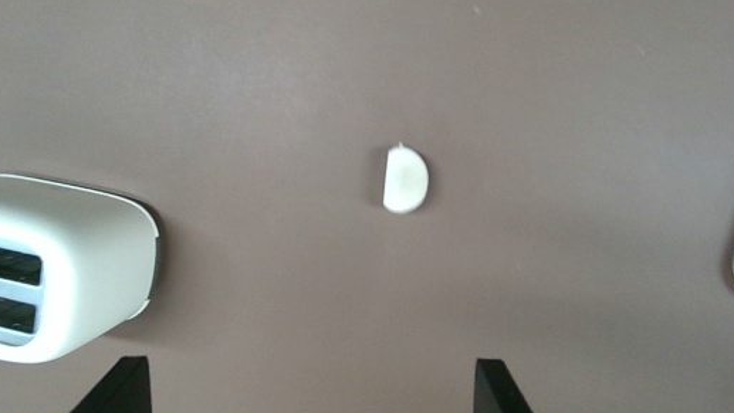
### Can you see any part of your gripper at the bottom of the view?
Yes, two dark tips.

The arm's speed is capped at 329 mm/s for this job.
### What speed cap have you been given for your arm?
329 mm/s

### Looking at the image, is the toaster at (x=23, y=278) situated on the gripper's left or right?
Left

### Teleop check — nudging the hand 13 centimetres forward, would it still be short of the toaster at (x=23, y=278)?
Yes

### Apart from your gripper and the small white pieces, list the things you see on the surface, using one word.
Toaster

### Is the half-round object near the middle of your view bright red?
No, the half-round object is white.

